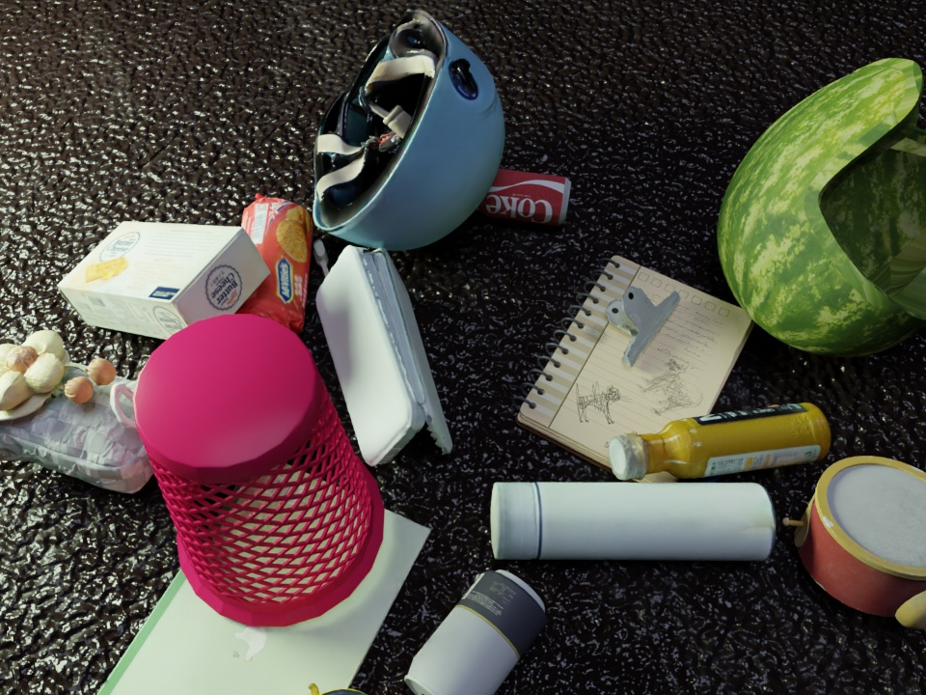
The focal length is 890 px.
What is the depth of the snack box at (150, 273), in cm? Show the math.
Opposite edges: (63, 278), (257, 288)
Physical span parallel to the image plane ≈ 19.0 cm
Span in pixels = √((257 − 63)² + (288 − 278)²) = 194 px
Depth = focal length × physical span / span in pixels = 890 × 19.0 / 194 = 87.2 cm
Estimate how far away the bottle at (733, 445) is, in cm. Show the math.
Opposite edges: (608, 459), (830, 429)
Physical span parallel to the image plane ≈ 19.7 cm
Span in pixels = √((830 − 608)² + (459 − 429)²) = 224 px
Depth = focal length × physical span / span in pixels = 890 × 19.7 / 224 = 78.3 cm
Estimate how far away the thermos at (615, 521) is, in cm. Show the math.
Opposite edges: (489, 521), (775, 525)
Physical span parallel to the image plane ≈ 24.3 cm
Span in pixels = √((775 − 489)² + (525 − 521)²) = 286 px
Depth = focal length × physical span / span in pixels = 890 × 24.3 / 286 = 75.6 cm
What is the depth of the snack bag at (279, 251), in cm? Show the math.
Opposite edges: (279, 198), (271, 319)
Physical span parallel to the image plane ≈ 12.5 cm
Span in pixels = √((279 − 271)² + (319 − 198)²) = 121 px
Depth = focal length × physical span / span in pixels = 890 × 12.5 / 121 = 91.9 cm
